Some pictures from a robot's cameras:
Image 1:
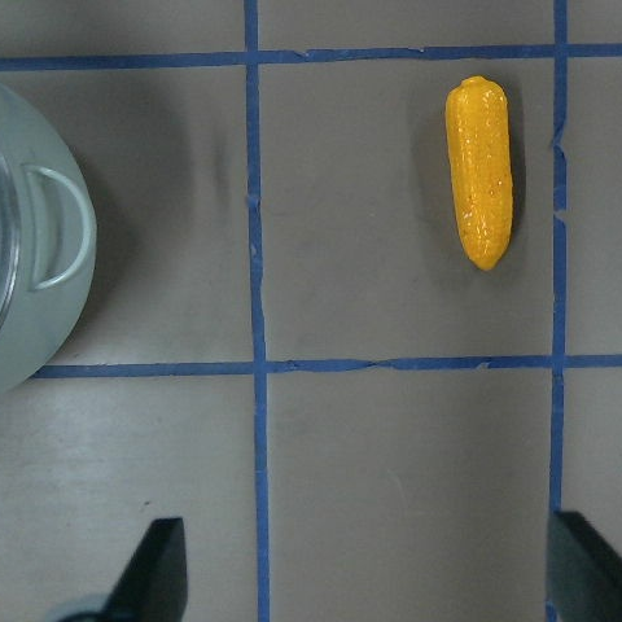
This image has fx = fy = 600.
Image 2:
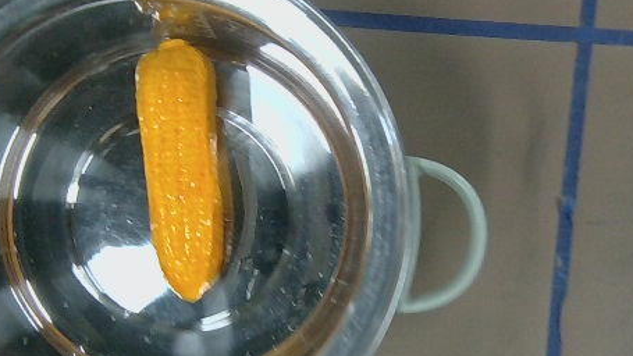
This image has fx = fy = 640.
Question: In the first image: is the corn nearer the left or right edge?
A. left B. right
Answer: B

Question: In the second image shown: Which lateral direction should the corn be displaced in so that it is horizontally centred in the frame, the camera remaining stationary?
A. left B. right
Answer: B

